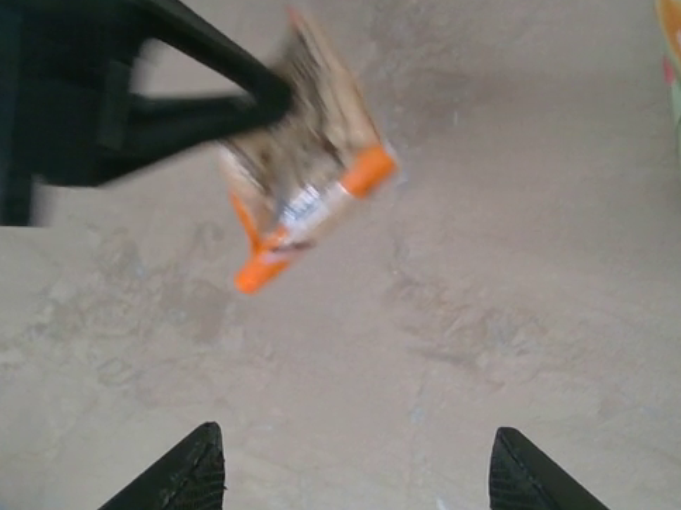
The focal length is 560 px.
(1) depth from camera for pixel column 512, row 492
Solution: Approximately 3 inches.
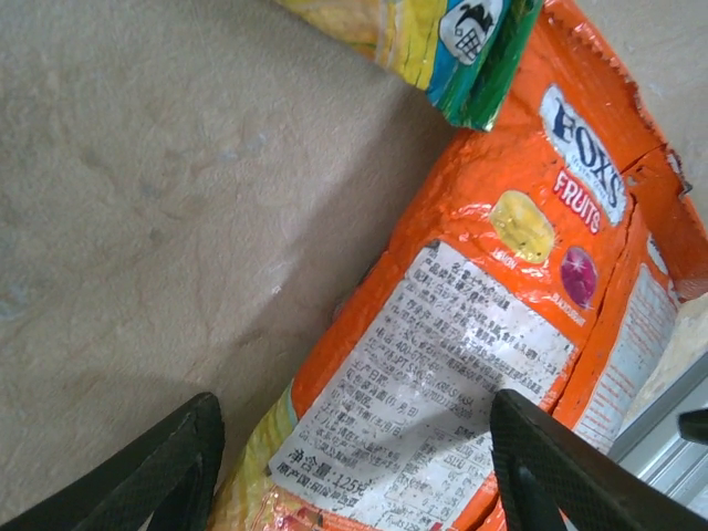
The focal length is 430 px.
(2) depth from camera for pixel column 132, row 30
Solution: Approximately 3 inches.
